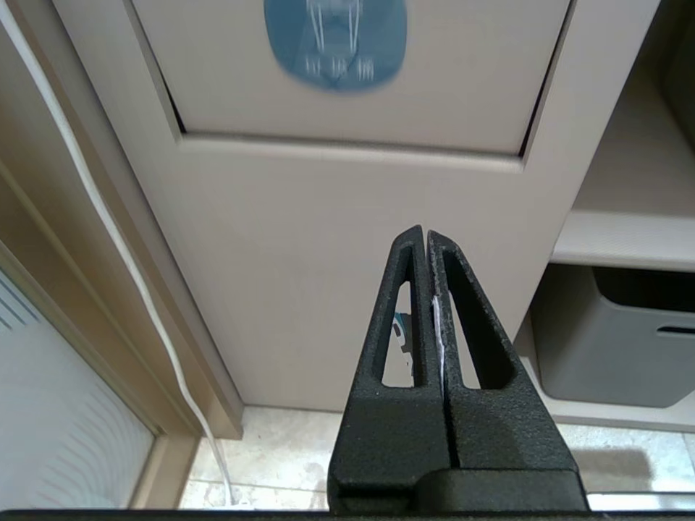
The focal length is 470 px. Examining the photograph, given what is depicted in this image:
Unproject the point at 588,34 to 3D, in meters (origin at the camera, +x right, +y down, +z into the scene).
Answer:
(0.157, -0.148, 0.296)

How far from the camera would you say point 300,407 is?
0.82 metres

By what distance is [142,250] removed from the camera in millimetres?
482

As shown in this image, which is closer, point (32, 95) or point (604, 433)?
point (32, 95)

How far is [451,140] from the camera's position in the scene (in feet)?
1.28

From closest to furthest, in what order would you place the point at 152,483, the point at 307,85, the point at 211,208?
1. the point at 307,85
2. the point at 211,208
3. the point at 152,483

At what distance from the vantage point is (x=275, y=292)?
1.856 feet

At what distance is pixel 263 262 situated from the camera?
52.5 cm

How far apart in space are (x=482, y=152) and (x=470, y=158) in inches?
0.49

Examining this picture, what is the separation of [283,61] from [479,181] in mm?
186

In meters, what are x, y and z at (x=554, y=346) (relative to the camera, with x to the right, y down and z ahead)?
(0.327, 0.137, 0.720)

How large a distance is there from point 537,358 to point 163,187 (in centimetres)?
66.5

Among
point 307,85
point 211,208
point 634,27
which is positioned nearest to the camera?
point 634,27

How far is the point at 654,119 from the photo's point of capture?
24.57 inches

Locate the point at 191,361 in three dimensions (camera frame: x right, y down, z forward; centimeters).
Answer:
(-20.0, 13.0, 62.1)

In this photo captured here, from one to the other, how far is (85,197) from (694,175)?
66.1 cm

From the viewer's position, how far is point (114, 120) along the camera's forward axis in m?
0.40

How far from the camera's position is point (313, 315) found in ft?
1.94

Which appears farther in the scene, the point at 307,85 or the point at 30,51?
the point at 307,85

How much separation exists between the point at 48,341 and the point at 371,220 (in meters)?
0.34

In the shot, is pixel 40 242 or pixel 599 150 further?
pixel 599 150

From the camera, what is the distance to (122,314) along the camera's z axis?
21.56 inches

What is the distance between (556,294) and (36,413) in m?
0.67
